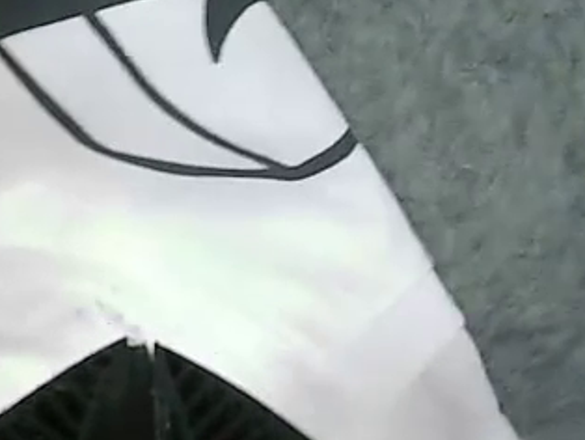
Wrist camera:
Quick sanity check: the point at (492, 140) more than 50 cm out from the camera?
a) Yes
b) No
b)

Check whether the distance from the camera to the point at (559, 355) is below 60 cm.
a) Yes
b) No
a)

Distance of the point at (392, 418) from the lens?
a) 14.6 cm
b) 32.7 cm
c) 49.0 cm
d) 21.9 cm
d)

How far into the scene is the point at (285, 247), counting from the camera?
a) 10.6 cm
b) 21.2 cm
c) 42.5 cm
b)

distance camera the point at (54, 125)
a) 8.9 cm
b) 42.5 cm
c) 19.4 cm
c)

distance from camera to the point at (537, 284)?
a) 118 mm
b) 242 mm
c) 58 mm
b)

